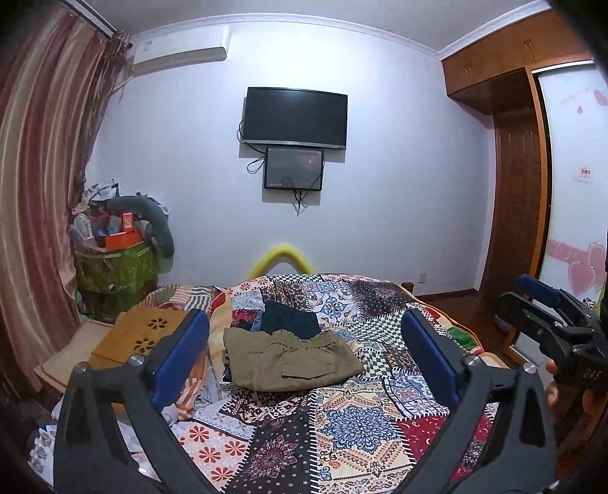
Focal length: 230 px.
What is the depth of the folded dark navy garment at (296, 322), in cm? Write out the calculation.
Physical size ≈ 19.2 cm
Edges: (261, 315), (320, 328)
Apparent size = sqrt((320 - 261)^2 + (328 - 315)^2) = 60 px
Depth = focal length * physical size / apparent size = 230 * 19.2 / 60 = 73.6 cm
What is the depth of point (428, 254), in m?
1.925
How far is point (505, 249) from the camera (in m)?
1.681
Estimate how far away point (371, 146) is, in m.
1.629
